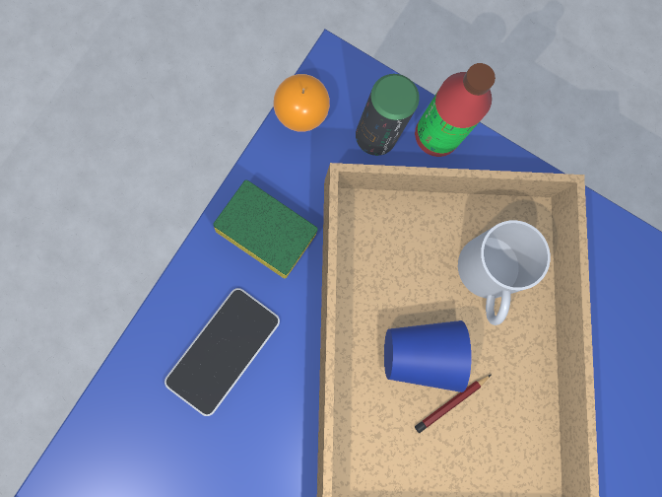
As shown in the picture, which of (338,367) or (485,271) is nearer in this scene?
(485,271)

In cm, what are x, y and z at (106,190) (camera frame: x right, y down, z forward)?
(-55.6, -14.3, 166.0)

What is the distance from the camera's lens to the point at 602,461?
821mm

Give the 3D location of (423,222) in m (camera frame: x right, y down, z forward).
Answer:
(0.115, -0.033, 0.847)

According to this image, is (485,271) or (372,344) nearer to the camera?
(485,271)

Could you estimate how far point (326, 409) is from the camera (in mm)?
726

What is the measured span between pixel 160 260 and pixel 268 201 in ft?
3.014

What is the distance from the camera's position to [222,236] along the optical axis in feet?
2.682

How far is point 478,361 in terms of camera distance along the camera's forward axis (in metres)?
0.824

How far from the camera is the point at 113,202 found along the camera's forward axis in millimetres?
1656

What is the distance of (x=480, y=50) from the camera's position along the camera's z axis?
1.825 meters

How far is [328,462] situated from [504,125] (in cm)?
129.5

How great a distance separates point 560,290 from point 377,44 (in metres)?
1.143

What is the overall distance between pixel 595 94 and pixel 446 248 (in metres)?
1.214

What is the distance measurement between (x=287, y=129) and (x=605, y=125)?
4.135ft

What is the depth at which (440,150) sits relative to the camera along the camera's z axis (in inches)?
33.17

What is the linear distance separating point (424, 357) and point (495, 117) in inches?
47.08

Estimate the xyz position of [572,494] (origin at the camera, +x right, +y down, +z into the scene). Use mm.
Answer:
(276, 281, 779)

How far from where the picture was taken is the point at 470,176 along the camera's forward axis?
0.788 m

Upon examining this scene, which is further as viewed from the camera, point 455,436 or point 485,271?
point 455,436

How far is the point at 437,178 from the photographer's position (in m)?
0.796
